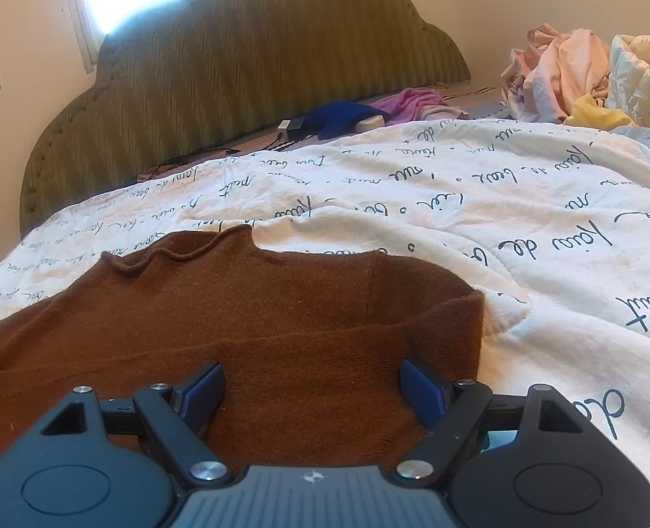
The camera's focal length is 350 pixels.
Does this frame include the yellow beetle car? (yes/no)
No.
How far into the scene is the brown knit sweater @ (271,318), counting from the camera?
The distance from the camera to the brown knit sweater @ (271,318) comes out to 18.7 cm.
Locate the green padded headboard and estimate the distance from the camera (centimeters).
(243,69), 99.7 cm
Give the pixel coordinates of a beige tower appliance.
I can't find the beige tower appliance in this picture.
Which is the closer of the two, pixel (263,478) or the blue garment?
Of pixel (263,478) and the blue garment, nearest the camera position is pixel (263,478).
